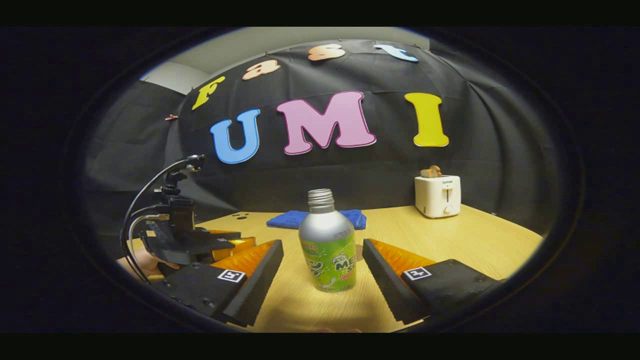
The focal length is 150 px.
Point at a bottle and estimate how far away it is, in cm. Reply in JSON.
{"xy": [328, 249], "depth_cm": 16.0}
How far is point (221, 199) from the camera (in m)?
0.698
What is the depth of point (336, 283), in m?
0.171
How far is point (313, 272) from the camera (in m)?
0.179
